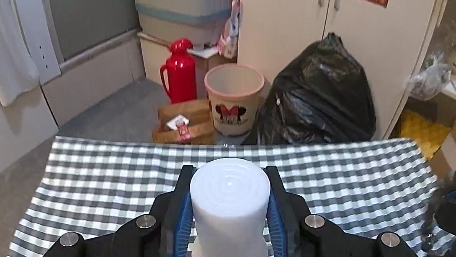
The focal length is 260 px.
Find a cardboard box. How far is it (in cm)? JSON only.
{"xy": [197, 110], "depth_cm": 83.1}
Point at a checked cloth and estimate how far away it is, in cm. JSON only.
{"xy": [372, 188], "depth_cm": 29.4}
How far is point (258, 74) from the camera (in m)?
1.047
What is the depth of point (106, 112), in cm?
119.5
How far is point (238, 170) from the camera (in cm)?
10.4
